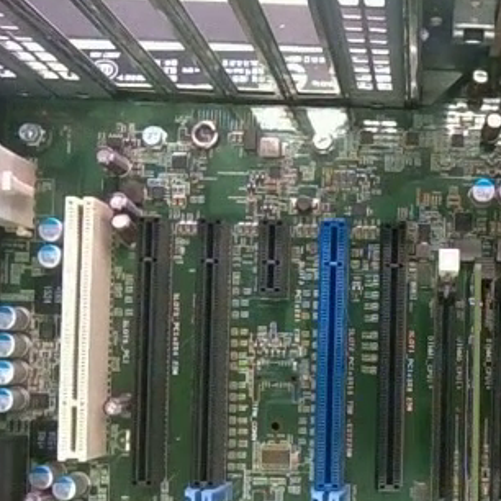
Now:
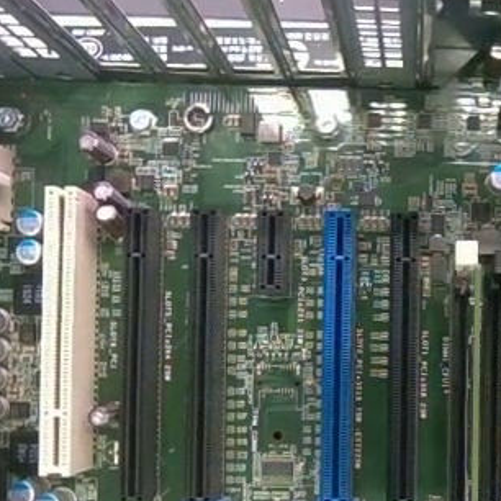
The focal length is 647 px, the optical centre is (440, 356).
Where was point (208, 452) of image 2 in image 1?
[212, 441]
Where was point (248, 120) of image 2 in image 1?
[250, 136]
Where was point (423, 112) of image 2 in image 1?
[411, 130]
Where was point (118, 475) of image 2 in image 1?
[130, 461]
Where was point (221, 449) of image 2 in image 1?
[224, 438]
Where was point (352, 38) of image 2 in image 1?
[346, 63]
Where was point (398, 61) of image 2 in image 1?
[388, 84]
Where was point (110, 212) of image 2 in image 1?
[124, 220]
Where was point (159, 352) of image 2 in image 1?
[168, 349]
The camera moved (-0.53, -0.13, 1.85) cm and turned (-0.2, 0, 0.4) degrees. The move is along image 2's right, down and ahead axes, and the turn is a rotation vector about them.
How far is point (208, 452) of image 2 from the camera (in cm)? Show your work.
Match in image 1: (212, 441)
Lens distortion: small
Corrected for the turn = (212, 441) rotated by (0.2, 0, -0.4) degrees = (213, 440)
Disparity in y = 440 − 452 = -12 px
Pixels from centre = 440 − 356 = 84 px
Depth = (focal length × move down − pixels from centre × move ahead) / disparity = (647 × (-0.13) − 84 × 1.85) / (-12) = (-84.11 − 155.4) / (-12) = -239.51 / (-12) = 20.0 cm
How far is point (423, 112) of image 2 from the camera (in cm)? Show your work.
Match in image 1: (411, 130)
Lens distortion: small
Corrected for the turn = (411, 130) rotated by (0.2, 0, -0.4) degrees = (409, 128)
Disparity in y = 128 − 112 = 16 px
Pixels from centre = 128 − 356 = -228 px
Depth = (focal length × move down − pixels from centre × move ahead) / disparity = (647 × (-0.13) − (-228) × 1.85) / 16 = (-84.11 − (-421.8)) / 16 = 337.69 / 16 = 21.1 cm
